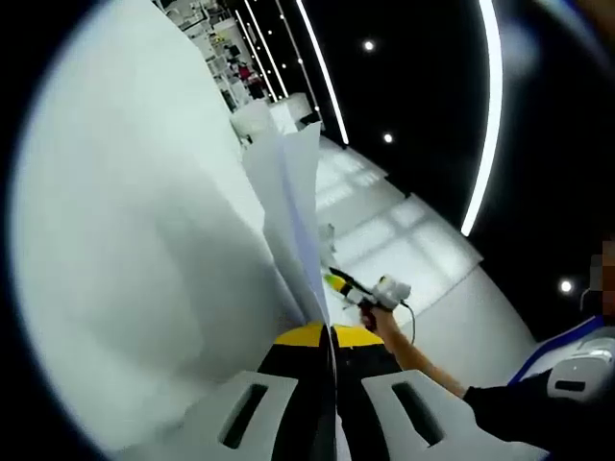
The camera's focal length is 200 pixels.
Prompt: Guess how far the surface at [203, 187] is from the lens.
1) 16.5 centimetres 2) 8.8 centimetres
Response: 1

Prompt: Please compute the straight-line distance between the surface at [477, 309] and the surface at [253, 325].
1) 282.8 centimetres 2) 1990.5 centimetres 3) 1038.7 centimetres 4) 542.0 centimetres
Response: 1

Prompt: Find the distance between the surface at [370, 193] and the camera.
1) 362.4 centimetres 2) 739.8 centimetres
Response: 1

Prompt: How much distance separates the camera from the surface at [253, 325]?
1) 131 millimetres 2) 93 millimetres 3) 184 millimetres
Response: 1

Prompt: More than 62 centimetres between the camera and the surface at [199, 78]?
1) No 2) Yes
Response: 1

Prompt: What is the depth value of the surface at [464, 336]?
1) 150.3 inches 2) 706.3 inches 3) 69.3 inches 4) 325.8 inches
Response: 3

